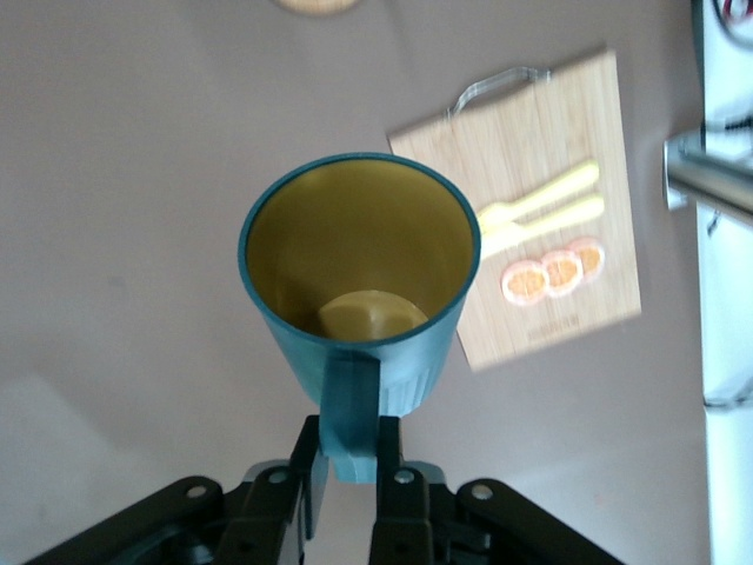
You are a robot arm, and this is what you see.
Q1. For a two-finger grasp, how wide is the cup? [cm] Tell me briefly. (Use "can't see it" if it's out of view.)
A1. The cup: about 7.3 centimetres.

